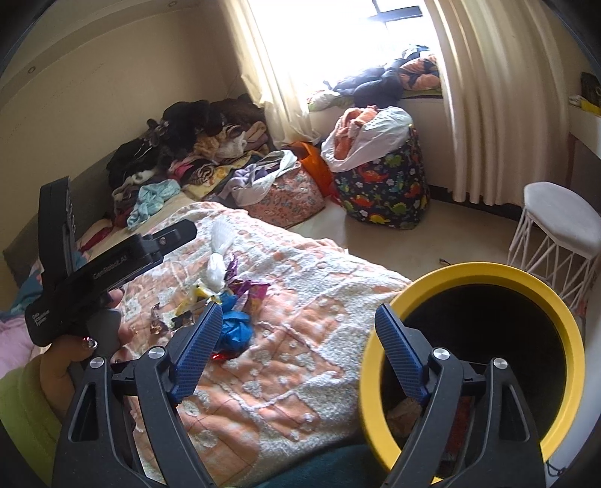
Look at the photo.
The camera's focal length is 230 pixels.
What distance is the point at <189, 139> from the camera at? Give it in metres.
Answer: 1.45 metres.
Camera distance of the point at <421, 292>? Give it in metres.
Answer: 0.23 metres.
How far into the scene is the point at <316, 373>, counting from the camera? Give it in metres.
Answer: 0.22 metres.
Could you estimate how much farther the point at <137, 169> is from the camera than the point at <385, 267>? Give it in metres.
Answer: 0.36 metres.
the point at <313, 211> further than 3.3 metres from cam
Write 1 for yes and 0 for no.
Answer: 0
